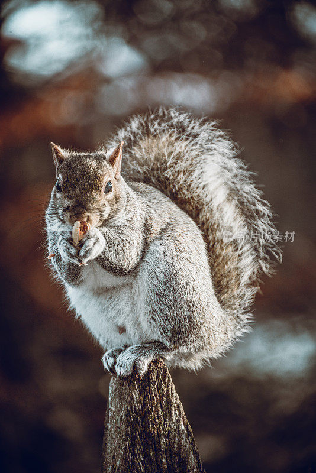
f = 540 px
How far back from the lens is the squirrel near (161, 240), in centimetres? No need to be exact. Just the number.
42

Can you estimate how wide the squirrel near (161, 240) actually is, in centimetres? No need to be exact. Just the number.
18

